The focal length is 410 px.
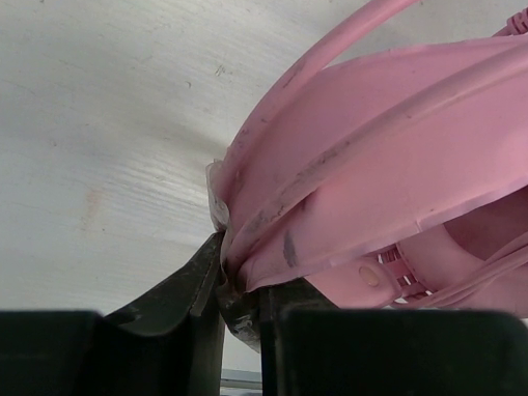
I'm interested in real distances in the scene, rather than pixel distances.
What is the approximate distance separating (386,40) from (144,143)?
6.53 inches

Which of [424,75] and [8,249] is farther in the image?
[8,249]

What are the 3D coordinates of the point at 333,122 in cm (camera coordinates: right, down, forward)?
(1.7, -1.8, 9.7)

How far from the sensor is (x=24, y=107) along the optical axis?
0.21 metres

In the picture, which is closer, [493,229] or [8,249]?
[493,229]

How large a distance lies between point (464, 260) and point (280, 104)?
5.03 inches

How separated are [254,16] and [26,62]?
122 mm

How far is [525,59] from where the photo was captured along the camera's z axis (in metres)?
0.10

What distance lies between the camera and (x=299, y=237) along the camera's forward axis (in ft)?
0.31

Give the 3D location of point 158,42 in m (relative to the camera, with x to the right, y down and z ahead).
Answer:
(-0.057, -0.084, 0.216)

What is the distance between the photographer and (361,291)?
0.20 metres

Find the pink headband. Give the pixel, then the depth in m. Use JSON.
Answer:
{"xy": [423, 141], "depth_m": 0.092}

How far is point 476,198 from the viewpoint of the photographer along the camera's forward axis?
8.8 centimetres

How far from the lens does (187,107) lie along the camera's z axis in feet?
0.77

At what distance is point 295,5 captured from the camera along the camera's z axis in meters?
0.23

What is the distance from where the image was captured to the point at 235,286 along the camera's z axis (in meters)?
0.11

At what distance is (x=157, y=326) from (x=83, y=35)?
7.34 inches

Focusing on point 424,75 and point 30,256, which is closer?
point 424,75
